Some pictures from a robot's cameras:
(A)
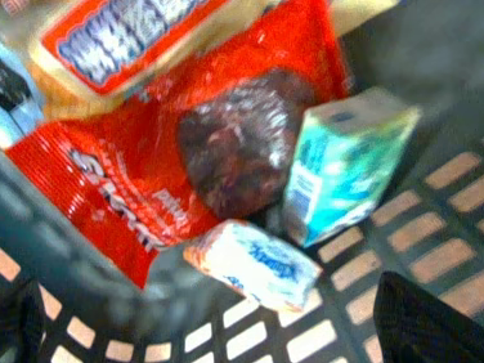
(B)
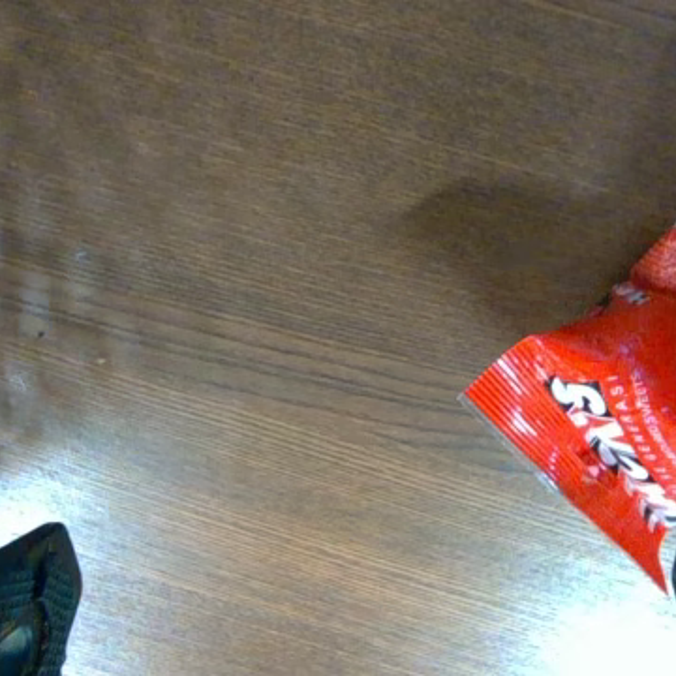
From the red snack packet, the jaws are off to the left as seen in the photo.
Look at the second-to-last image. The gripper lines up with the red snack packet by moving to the left.
